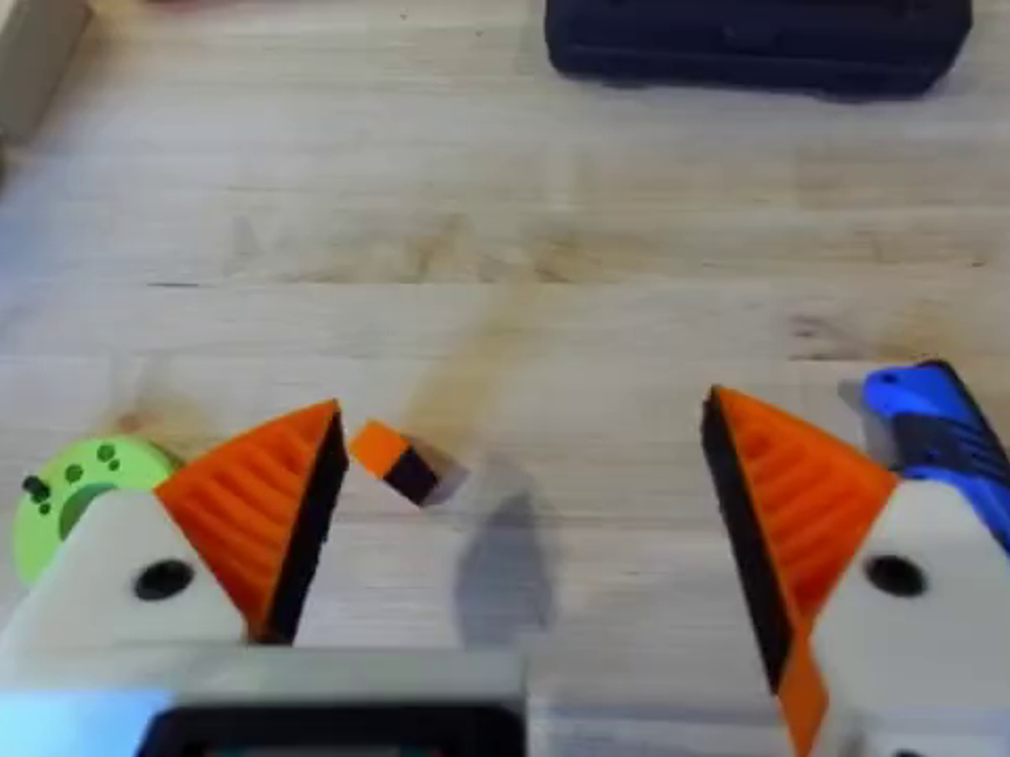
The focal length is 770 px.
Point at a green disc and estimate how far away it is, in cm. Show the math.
Location: (106, 463)
Edge pixels: (16, 541), (143, 441)
Apparent size = √((143 − 16)² + (541 − 441)²) = 162 px
Physical size ≈ 8.0 cm
Depth = focal length × physical size / apparent size = 770 × 8.0 / 162 = 38.0 cm
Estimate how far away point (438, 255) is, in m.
0.449
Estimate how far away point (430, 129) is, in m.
0.477
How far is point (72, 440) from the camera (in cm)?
42.8
